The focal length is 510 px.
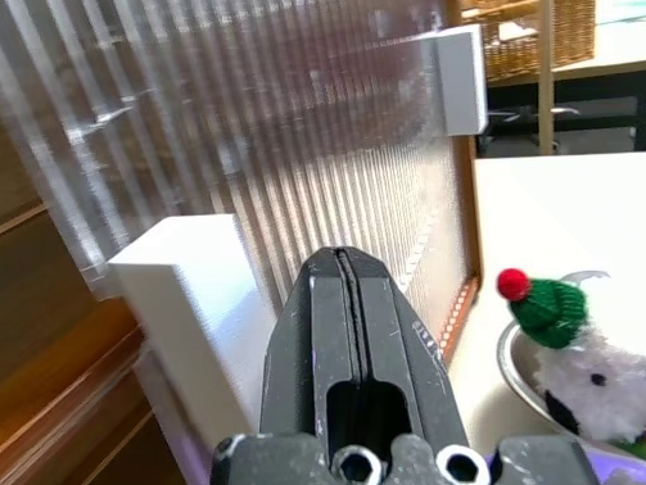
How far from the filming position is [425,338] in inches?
2.99

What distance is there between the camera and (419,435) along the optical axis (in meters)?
0.065

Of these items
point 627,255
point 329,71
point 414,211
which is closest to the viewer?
point 329,71

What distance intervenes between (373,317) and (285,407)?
0.067 feet

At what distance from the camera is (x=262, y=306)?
115 millimetres

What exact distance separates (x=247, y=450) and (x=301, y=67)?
140 mm

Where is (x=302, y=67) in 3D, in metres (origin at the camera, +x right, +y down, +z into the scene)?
(-0.007, -0.060, 0.172)

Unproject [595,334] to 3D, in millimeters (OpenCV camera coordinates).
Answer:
(124, 42, 232)

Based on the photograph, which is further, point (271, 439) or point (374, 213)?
point (374, 213)

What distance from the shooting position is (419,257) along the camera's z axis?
0.279 metres

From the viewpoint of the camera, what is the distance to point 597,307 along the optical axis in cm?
23.5

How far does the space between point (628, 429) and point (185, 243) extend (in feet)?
0.755

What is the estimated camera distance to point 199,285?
100mm

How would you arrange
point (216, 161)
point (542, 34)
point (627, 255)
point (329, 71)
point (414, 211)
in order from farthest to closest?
point (542, 34)
point (627, 255)
point (414, 211)
point (329, 71)
point (216, 161)

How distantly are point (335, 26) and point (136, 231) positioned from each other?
0.395ft

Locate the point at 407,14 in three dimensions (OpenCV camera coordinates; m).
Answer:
(0.041, -0.112, 0.246)

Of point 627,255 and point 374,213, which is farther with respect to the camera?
point 627,255

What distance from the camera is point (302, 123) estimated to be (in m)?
0.173

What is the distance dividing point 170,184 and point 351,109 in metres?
0.103

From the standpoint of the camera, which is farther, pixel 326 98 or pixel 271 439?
pixel 326 98

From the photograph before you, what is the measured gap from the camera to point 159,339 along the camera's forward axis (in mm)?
107

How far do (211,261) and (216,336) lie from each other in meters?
0.016

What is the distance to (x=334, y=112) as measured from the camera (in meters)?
0.192
